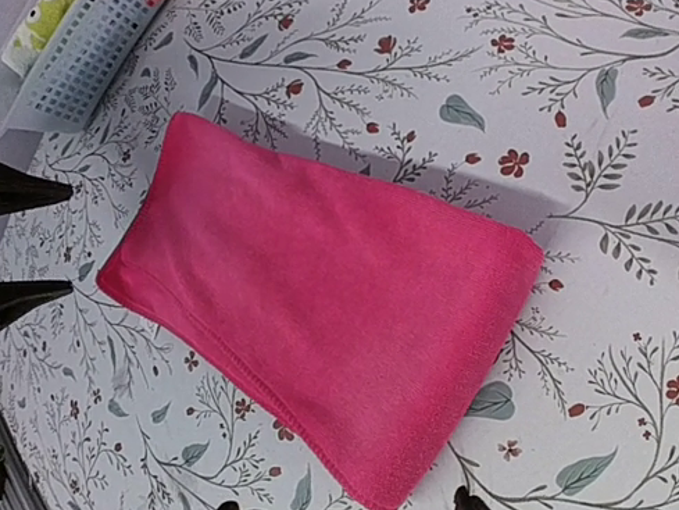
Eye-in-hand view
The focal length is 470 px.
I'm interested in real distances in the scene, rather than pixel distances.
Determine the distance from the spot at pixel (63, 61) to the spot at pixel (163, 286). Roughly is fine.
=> That's roughly 29 cm.
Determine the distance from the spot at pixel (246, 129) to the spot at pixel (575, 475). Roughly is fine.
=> That's roughly 31 cm.
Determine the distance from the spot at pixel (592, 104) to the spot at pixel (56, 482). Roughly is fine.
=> That's roughly 56 cm.
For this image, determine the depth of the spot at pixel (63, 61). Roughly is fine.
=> That's 41 cm.
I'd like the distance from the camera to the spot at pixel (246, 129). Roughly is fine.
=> It's roughly 34 cm from the lens.
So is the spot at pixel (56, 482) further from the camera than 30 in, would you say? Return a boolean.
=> False
